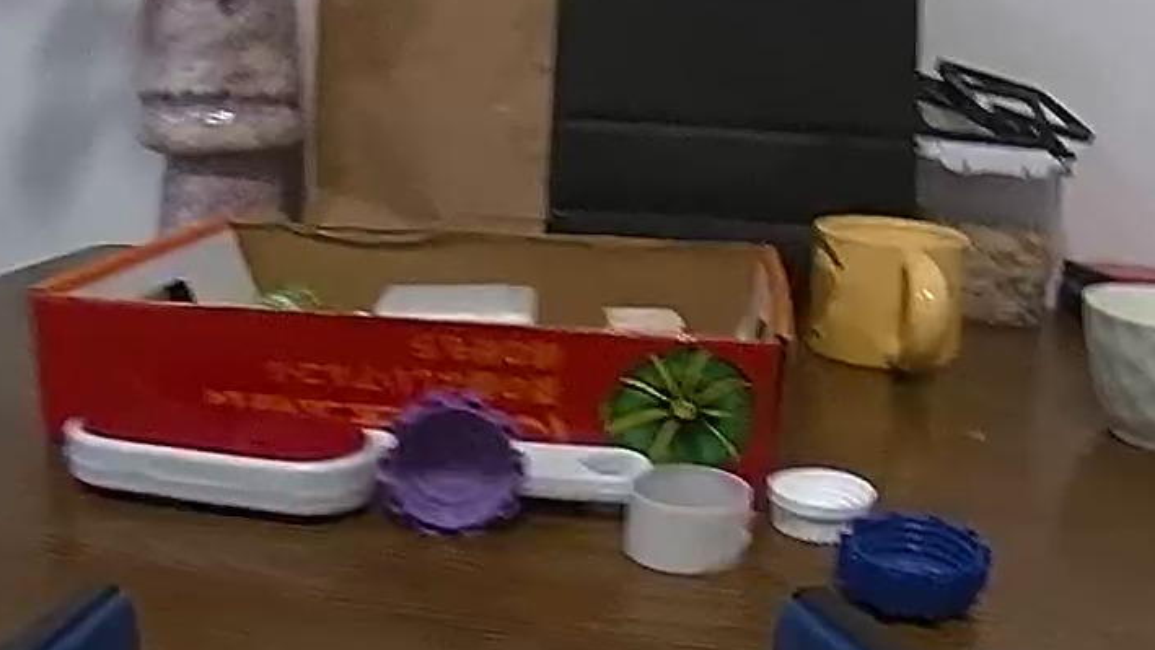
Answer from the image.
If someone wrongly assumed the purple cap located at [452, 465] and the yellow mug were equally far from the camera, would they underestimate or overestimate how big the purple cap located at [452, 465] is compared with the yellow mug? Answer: Overestimate.
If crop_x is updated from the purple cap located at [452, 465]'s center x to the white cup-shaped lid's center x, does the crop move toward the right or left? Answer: Right.
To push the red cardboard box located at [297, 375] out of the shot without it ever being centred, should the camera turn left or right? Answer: Right.
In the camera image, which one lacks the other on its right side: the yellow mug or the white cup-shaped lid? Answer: The yellow mug.
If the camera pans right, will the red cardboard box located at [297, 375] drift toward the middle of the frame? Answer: No.
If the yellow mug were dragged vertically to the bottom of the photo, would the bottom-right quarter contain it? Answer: Yes.
